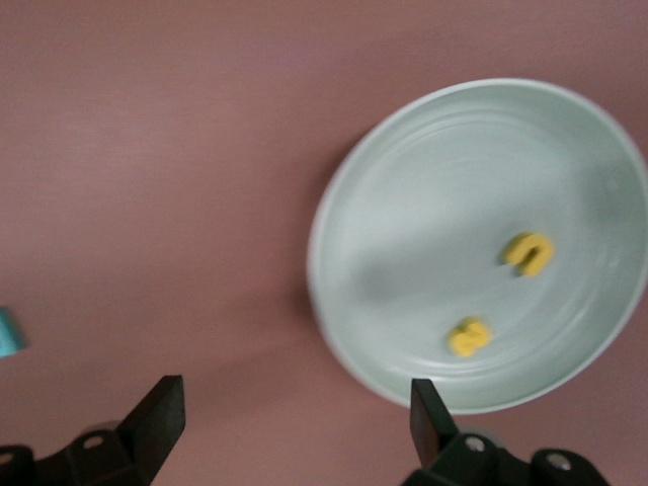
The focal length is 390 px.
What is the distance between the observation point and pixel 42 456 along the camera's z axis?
0.905 ft

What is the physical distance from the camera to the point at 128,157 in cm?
22.5

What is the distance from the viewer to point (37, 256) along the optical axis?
238 mm

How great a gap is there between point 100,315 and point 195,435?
10.8 cm

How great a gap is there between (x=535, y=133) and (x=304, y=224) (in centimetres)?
14.3

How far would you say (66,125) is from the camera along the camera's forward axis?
0.718 feet

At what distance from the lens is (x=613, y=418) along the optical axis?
0.286 m

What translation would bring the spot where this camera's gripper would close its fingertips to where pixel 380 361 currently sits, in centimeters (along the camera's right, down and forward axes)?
(4.5, 1.5, 8.5)

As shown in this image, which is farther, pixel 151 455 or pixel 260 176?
pixel 260 176

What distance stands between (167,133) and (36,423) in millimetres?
222

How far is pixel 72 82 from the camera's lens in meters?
0.213

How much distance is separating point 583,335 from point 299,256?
0.611 ft

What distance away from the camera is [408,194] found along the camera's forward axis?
23.1 cm

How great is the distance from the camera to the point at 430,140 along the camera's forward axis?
0.222 metres

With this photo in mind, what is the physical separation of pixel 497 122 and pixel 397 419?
0.685ft

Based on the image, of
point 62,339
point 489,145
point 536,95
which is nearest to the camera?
point 536,95

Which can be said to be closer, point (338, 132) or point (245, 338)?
point (338, 132)

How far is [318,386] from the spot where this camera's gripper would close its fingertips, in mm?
112

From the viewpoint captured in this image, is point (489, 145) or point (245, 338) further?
point (245, 338)

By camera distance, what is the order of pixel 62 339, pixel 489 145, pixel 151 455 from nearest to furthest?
pixel 151 455 < pixel 489 145 < pixel 62 339

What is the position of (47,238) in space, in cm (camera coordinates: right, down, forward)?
(-16.9, -0.4, 23.5)

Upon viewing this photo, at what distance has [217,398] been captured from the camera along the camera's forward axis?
0.883 ft

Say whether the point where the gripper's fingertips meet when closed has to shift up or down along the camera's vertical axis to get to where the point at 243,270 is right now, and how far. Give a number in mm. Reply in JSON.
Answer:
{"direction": "up", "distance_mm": 43}

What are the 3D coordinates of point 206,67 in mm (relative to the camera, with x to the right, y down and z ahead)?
(-66, -97, 214)

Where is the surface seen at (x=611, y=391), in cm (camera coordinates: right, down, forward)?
(20.5, 10.6, 28.0)

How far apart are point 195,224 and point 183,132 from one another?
0.176 feet

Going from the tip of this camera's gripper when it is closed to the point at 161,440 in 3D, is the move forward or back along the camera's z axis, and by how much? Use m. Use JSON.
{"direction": "back", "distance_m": 0.034}
